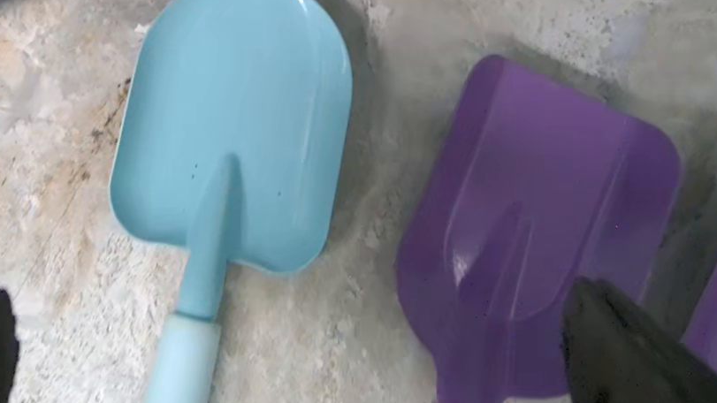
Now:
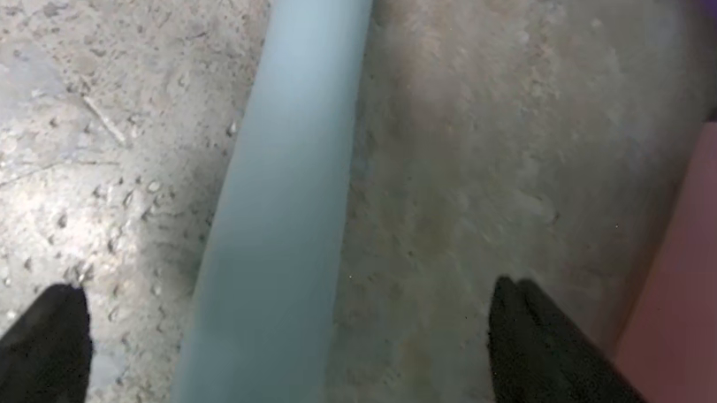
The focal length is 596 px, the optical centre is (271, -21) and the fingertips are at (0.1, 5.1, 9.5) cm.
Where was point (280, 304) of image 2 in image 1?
out of view
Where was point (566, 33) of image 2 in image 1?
[346, 360]
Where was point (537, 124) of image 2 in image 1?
out of view
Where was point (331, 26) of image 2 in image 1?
[188, 367]
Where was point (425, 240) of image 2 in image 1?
out of view
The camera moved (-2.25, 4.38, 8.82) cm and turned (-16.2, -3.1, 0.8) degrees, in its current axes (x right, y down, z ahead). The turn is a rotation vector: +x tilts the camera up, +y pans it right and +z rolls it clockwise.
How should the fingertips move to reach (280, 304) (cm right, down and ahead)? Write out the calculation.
Same point in image 1: out of view, so can't triangulate
Depth by eye ≈ 8.9 cm
Right of the camera ≈ 0.1 cm
Down from the camera ≈ 4.5 cm
Offset = (right, down, depth) - fingertips = (0.1, 4.5, 8.9) - (0.1, 5.1, 9.5) = (0.0, -0.6, -0.6) cm
Between the fingers? yes
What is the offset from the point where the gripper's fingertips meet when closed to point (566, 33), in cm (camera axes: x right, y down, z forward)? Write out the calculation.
Same point in image 1: (346, 360)
Lens distortion: small
With the camera's turn undone = (346, 360) rotated by (16.2, 3.1, -0.8) degrees = (372, 155)
Parallax in x = 372 - 566 = -194 px
Pixels from centre = 372 - 271 = 101 px
Depth = (focal length × move right - pixels from centre × move ahead) / parallax = (596 × (-2.25) - 101 × 8.82) / (-194) = (-1341 - 890.82) / (-194) = -2231.82 / (-194) = 11.5 cm
Right of the camera = (x - centre x) × depth / focal length = (566 - 271) × 11.5 / 596 = 5.7 cm
Down from the camera = (y - centre y) × depth / focal length = (33 - (-21)) × 11.5 / 596 = 1.0 cm
Offset = (right, down, depth) - fingertips = (5.7, 1.0, 11.5) - (0.1, 5.1, 9.5) = (5.6, -4.1, 2.0) cm
Between the fingers? no
